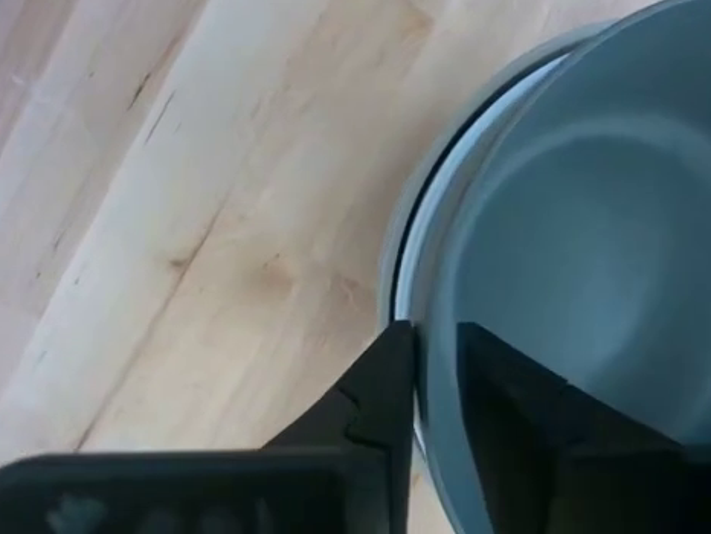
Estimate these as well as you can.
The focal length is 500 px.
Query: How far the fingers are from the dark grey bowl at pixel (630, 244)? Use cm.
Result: 9.0 cm
